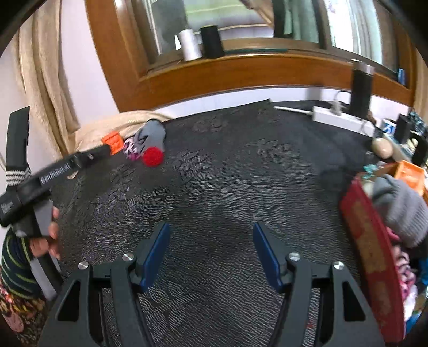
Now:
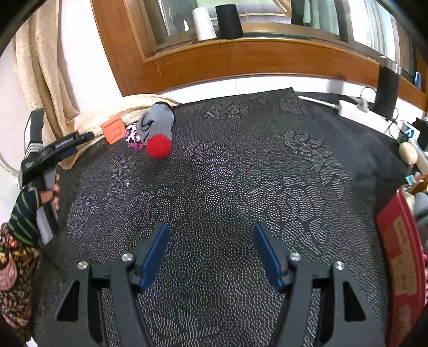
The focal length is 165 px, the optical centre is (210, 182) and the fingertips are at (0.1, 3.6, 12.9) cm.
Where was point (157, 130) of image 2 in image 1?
[151, 143]
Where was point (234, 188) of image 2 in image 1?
[212, 187]
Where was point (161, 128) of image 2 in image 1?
[154, 141]
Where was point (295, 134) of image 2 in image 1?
[267, 141]
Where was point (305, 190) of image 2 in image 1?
[271, 185]
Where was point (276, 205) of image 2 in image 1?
[245, 198]
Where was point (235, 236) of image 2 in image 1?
[212, 222]
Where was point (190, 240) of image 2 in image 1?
[177, 229]
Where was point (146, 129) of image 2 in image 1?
[142, 142]
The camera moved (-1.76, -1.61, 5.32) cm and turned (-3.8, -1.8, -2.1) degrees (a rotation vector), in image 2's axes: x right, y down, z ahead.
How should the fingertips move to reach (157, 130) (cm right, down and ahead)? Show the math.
Match in image 1: (151, 143)
Lens distortion: small
Without the rotation = (151, 143) rotated by (3.8, 1.8, 2.1) degrees = (157, 130)
Disparity in x = 157 − 157 = 0 px, too small to triangulate
Estimated depth ≈ 25.1 cm
Right of the camera ≈ -8.7 cm
Down from the camera ≈ -8.6 cm
Offset = (right, down, depth) − fingertips = (-8.7, -8.6, 25.1) − (0.1, 3.6, 12.9) = (-8.8, -12.2, 12.2) cm
Would the fingertips close on that exact spot? no
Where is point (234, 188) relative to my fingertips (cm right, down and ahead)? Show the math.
Match in image 1: (212, 187)
Lens distortion: small
Without the rotation = (212, 187) rotated by (3.8, 1.8, 2.1) degrees = (217, 176)
Disparity in x = 217 − 234 = -17 px
Pixels from centre = 217 − 210 = 7 px
Depth = (focal length × move right − pixels from centre × move ahead) ÷ disparity = (165 × (-1.76) − 7 × 5.32) ÷ (-17) = (-290.4 − 37.24) ÷ (-17) = -327.64 ÷ (-17) = 19.3 cm
Right of the camera = (x − centre x) × depth ÷ focal length = (234 − 210) × 19.3 ÷ 165 = 2.8 cm
Down from the camera = (y − centre y) × depth ÷ focal length = (188 − 182) × 19.3 ÷ 165 = 0.7 cm
Offset = (right, down, depth) − fingertips = (2.8, 0.7, 19.3) − (0.1, 3.6, 12.9) = (2.7, -2.9, 6.4) cm
Would the fingertips close on that exact spot? no
